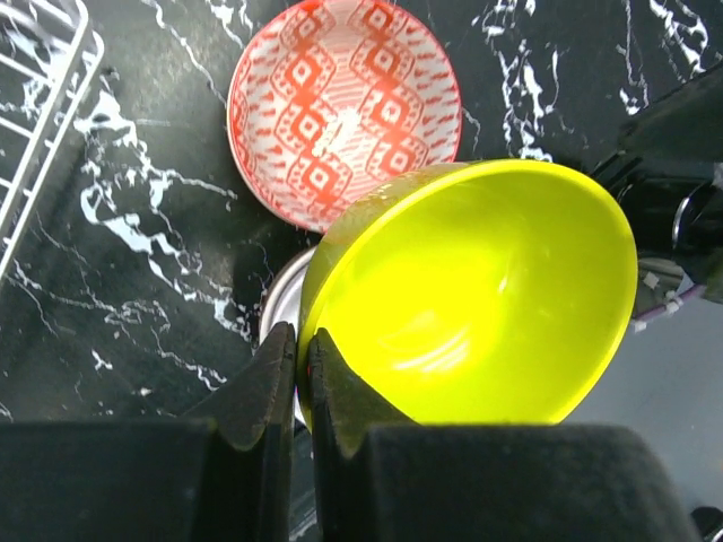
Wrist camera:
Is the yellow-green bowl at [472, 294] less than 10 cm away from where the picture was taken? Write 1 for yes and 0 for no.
0
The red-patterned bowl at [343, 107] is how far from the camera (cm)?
28.9 cm
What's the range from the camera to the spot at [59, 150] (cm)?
25.9 cm
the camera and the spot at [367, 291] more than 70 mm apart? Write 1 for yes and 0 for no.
1
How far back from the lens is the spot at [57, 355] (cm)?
28.1 cm
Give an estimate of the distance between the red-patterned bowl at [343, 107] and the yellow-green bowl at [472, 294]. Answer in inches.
5.9 in
